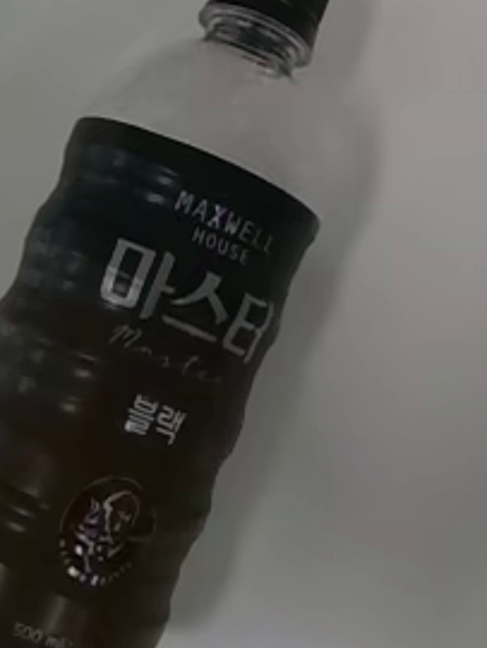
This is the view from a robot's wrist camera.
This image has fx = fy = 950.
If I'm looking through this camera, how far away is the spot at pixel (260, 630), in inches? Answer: ~10.4 in
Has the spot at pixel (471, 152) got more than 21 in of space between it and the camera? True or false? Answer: false
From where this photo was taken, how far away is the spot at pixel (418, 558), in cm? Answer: ~26.0 cm
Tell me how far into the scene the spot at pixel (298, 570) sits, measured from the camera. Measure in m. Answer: ~0.265 m
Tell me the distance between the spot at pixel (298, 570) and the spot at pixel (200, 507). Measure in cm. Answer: ~4.7 cm
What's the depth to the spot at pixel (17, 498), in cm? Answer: ~21.0 cm
